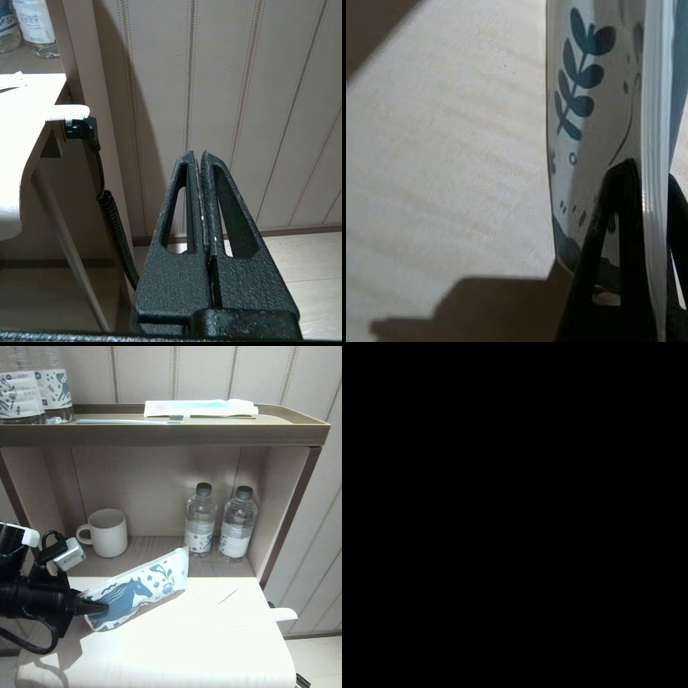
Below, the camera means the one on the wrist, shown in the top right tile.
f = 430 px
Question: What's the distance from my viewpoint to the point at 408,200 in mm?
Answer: Estimated at 165 mm.

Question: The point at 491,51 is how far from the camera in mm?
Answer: About 182 mm.

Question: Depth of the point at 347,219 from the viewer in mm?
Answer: Depth: 163 mm.

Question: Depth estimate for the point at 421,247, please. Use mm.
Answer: 160 mm or so.

